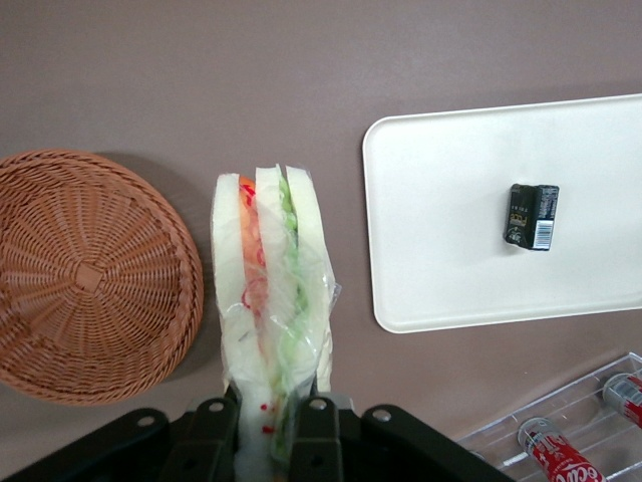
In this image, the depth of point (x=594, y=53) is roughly 17.6 inches.
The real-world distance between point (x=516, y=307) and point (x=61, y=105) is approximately 23.7 inches.
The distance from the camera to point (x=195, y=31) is 16.9 inches.
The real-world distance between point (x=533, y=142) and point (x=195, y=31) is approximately 16.2 inches.
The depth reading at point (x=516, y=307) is 19.9 inches.
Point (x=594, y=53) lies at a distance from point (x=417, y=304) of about 14.0 inches.
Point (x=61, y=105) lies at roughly 17.3 inches from the camera.
